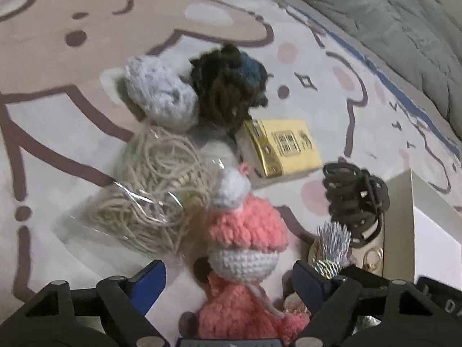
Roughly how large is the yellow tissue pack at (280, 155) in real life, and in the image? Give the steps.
Actual size: about 5.6 cm
Edges: (270, 119), (287, 180)
Apparent size = sqrt((287 - 270)^2 + (180 - 119)^2) = 63 px
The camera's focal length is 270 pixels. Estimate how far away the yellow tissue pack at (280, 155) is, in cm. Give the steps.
Distance = focal length * actual size / apparent size = 270 * 5.6 / 63 = 24.0 cm
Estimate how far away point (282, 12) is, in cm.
33.6
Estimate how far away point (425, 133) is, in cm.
44.2
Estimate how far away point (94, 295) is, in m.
0.085
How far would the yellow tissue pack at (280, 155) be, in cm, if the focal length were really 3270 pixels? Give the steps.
Distance = focal length * actual size / apparent size = 3270 * 5.6 / 63 = 290.7 cm
